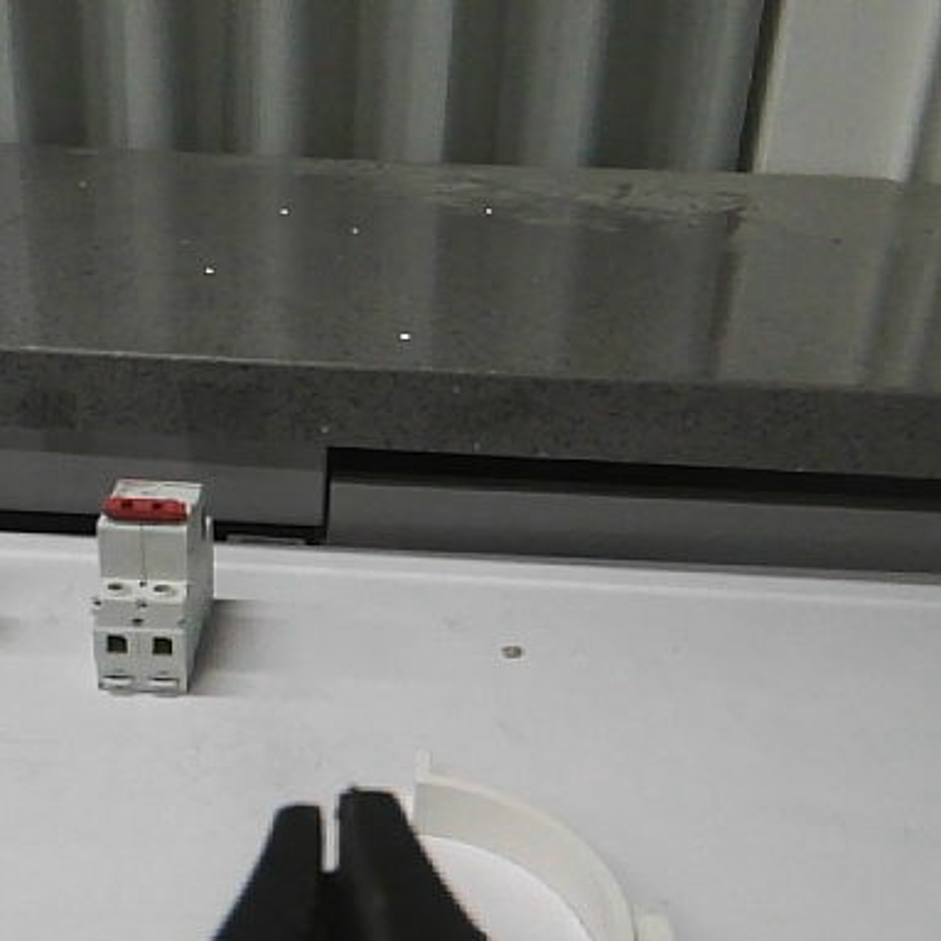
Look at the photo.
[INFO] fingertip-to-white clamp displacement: 3.2 inches right, 5.8 inches down, 7.2 inches forward
